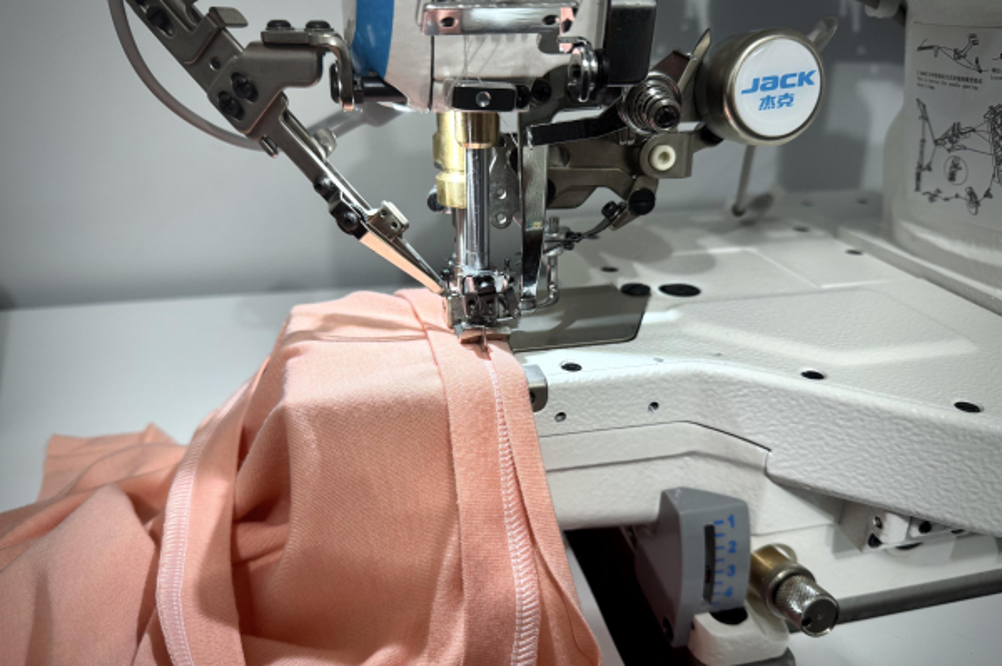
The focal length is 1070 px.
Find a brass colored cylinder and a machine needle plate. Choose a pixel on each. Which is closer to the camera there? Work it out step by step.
Brass colored cylinder: pixel (450, 162), depth ~ 38.5 cm
Machine needle plate: pixel (581, 321), depth ~ 42.7 cm
Depths: 38.5 < 42.7
Closer: brass colored cylinder
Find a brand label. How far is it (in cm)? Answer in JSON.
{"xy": [777, 87], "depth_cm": 40.3}
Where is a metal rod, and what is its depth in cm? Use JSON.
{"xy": [476, 209], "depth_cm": 38.3}
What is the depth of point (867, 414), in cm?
38.1
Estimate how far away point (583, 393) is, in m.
0.38
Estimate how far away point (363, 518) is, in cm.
37.3
